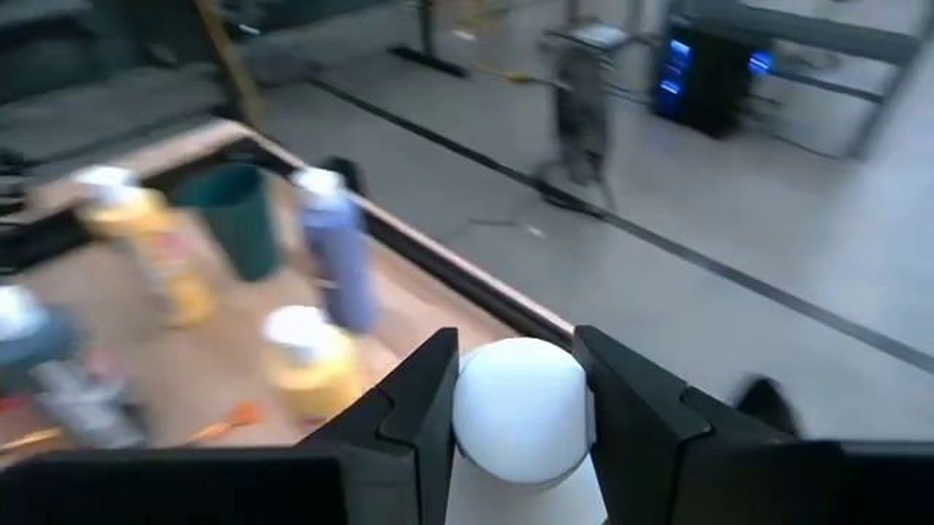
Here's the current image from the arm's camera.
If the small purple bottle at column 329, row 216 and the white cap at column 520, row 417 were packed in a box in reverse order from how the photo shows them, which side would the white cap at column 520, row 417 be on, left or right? Left.
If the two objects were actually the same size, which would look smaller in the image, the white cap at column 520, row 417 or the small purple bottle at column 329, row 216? The small purple bottle.
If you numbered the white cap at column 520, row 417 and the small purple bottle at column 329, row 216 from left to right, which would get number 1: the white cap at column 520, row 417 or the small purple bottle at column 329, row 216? The small purple bottle.
